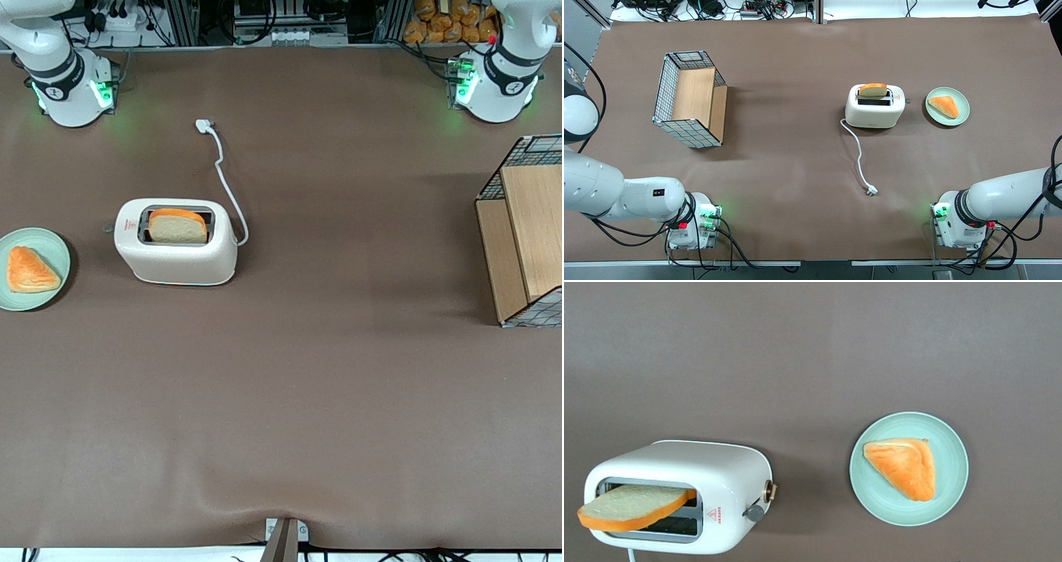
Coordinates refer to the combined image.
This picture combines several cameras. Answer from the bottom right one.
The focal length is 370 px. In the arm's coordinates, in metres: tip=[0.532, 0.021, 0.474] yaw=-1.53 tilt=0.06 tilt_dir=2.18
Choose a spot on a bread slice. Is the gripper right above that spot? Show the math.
Bread slice: pixel (633, 506)
Spot straight below the gripper: (873, 423)
Error right in the image ≈ -0.297 m
Error up in the image ≈ -0.077 m
Image right, in the arm's axes = (cos(yaw), sin(yaw)) = (cos(-1.53), sin(-1.53)) = (0.041, -0.999)
Image up, in the arm's axes = (-sin(yaw), cos(yaw)) = (0.999, 0.041)
Move = error right · image right + error up · image up = -0.297 · (0.041, -0.999) + (-0.077) · (0.999, 0.041) = (-0.089, 0.294) m
New position = tip + move = (0.532, 0.021) + (-0.089, 0.294) = (0.443, 0.315) m
Distance to move = √((-0.089)² + 0.294²) = 0.307 m
Lined up (within 0.02 m)? 0.307 ≥ 0.02, so no
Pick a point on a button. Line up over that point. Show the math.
Button: pixel (754, 512)
Spot straight below the gripper: (873, 423)
Error right in the image ≈ -0.165 m
Error up in the image ≈ -0.107 m
Image right, in the arm's axes = (cos(yaw), sin(yaw)) = (cos(-1.53), sin(-1.53)) = (0.041, -0.999)
Image up, in the arm's axes = (-sin(yaw), cos(yaw)) = (0.999, 0.041)
Move = error right · image right + error up · image up = -0.165 · (0.041, -0.999) + (-0.107) · (0.999, 0.041) = (-0.114, 0.160) m
New position = tip + move = (0.532, 0.021) + (-0.114, 0.160) = (0.418, 0.181) m
Distance to move = √((-0.114)² + 0.160²) = 0.196 m
Lined up before the move (within 0.02 m)? 0.196 ≥ 0.02, so no
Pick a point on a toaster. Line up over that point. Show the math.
Toaster: pixel (700, 476)
Spot straight below the gripper: (873, 423)
Error right in the image ≈ -0.228 m
Error up in the image ≈ -0.051 m
Image right, in the arm's axes = (cos(yaw), sin(yaw)) = (cos(-1.53), sin(-1.53)) = (0.041, -0.999)
Image up, in the arm's axes = (-sin(yaw), cos(yaw)) = (0.999, 0.041)
Move = error right · image right + error up · image up = -0.228 · (0.041, -0.999) + (-0.051) · (0.999, 0.041) = (-0.060, 0.226) m
New position = tip + move = (0.532, 0.021) + (-0.060, 0.226) = (0.472, 0.247) m
Distance to move = √((-0.060)² + 0.226²) = 0.234 m
Lined up before the move (within 0.02 m)? 0.234 ≥ 0.02, so no
